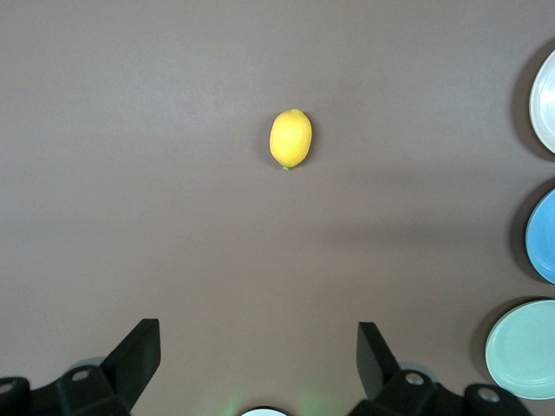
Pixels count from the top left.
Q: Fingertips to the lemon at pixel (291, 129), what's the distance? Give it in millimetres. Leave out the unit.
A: 375
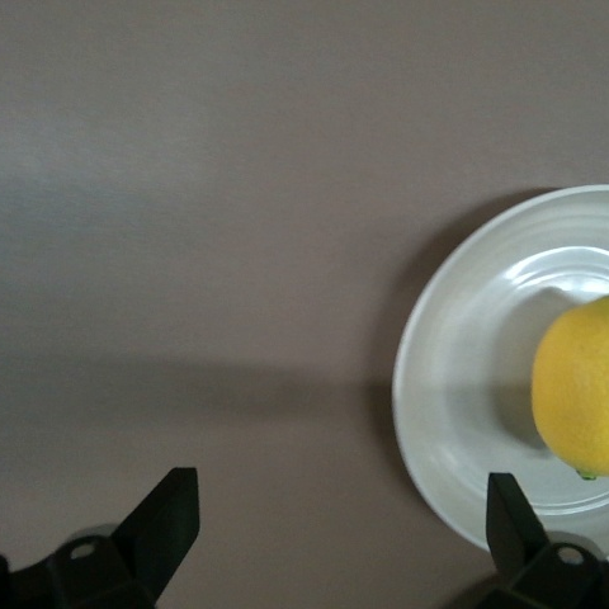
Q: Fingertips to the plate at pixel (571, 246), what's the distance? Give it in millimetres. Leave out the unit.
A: 166
